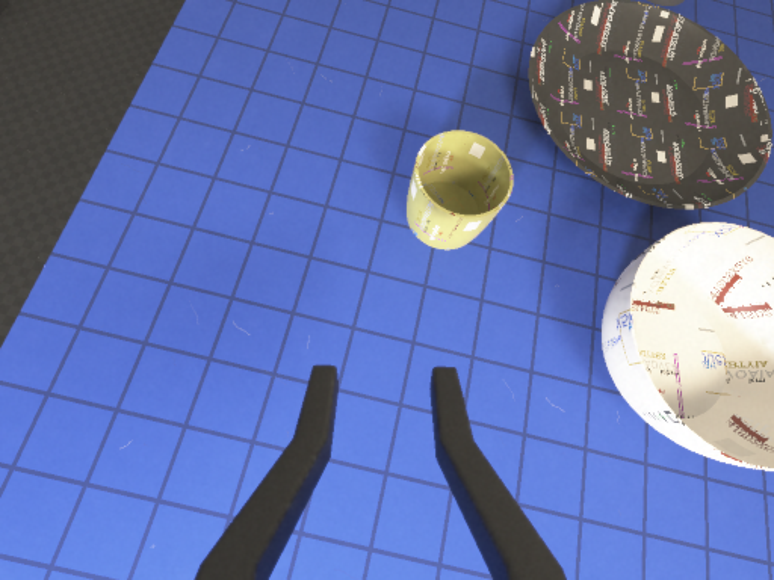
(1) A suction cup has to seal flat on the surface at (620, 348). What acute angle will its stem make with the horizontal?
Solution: 7 degrees
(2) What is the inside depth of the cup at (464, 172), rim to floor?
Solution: 5 cm
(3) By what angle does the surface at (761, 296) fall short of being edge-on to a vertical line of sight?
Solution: 22 degrees
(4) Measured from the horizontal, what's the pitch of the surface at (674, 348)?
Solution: 0 degrees
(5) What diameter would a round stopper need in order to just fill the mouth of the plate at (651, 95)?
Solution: 18 cm
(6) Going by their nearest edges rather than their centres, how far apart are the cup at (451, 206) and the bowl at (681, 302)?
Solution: 8 cm
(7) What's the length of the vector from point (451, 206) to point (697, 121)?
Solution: 22 cm
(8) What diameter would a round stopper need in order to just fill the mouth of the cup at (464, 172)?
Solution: 5 cm
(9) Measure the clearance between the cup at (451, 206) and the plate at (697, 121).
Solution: 6 cm
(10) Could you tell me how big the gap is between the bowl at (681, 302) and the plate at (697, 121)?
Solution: 3 cm
